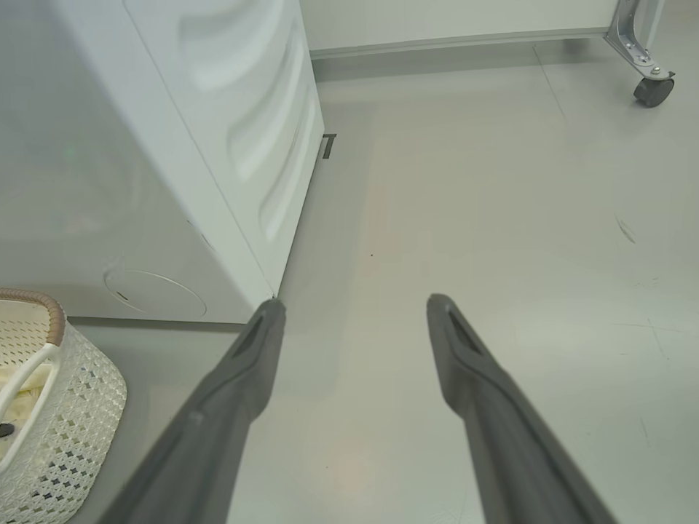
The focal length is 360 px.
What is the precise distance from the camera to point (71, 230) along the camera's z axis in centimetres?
32.9

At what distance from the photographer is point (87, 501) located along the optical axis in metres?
0.364

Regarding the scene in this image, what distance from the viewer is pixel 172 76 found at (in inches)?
10.64

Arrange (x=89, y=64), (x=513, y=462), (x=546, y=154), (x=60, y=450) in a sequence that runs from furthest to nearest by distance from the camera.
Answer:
(x=546, y=154), (x=60, y=450), (x=89, y=64), (x=513, y=462)

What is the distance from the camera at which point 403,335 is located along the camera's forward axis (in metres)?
0.431

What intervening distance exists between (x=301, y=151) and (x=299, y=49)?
0.150m

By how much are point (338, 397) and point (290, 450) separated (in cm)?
7.1

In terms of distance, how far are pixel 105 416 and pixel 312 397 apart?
216 mm

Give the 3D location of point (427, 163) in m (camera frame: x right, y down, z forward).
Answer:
(0.135, -0.172, 0.632)

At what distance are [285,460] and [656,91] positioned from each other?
831 millimetres

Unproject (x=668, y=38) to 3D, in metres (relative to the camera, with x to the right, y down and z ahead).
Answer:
(0.739, -0.519, 0.794)

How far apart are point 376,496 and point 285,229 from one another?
32.4 cm

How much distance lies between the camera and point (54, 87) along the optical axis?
0.214m

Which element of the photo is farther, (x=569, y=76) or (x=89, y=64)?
(x=569, y=76)

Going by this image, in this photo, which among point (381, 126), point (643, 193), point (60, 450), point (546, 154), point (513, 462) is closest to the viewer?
point (513, 462)

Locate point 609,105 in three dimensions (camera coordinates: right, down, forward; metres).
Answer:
(0.488, -0.293, 0.660)

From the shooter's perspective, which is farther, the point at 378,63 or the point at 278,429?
the point at 378,63

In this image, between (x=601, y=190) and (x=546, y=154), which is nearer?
(x=601, y=190)

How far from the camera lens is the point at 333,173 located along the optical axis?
657 mm

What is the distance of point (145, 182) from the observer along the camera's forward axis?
26.9cm

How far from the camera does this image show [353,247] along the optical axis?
534 millimetres

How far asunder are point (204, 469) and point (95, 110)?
246mm

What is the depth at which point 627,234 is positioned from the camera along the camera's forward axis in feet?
1.538
